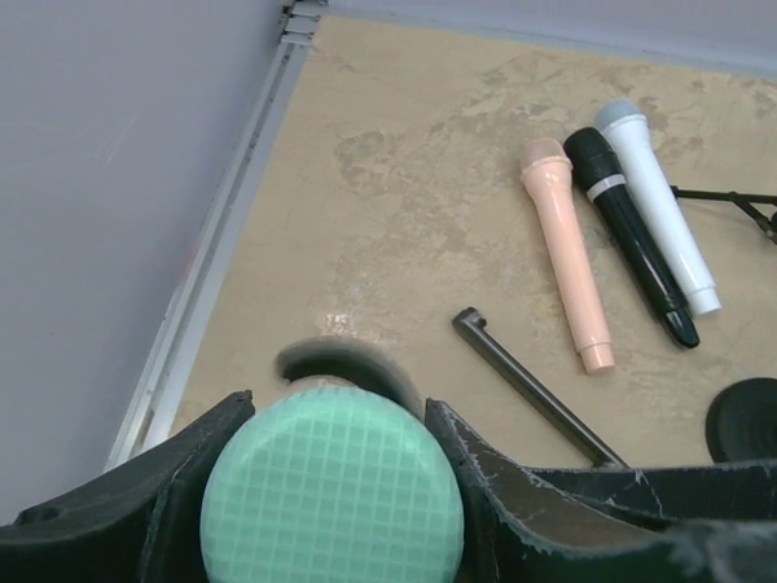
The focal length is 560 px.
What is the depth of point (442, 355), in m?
0.510
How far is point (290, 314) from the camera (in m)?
0.531
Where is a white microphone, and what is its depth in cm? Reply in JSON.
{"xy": [619, 119], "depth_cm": 54.9}
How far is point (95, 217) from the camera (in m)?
0.447
